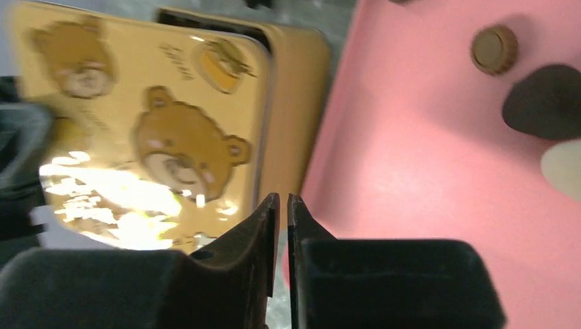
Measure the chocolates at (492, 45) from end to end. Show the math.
Physical span ~ 2.4 cm
Endpoints: (485, 28), (504, 72)
Span in the image = sqrt((504 - 485)**2 + (72 - 28)**2) = 48 px
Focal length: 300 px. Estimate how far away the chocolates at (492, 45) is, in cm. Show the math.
Distance = focal length * physical span / span in the image = 300 * 2.4 / 48 = 15.0 cm
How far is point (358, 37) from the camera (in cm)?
20.0
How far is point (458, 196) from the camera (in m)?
0.18
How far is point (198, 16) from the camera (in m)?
0.24
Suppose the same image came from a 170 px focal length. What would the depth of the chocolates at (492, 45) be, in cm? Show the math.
Distance = focal length * physical span / span in the image = 170 * 2.4 / 48 = 8.5 cm
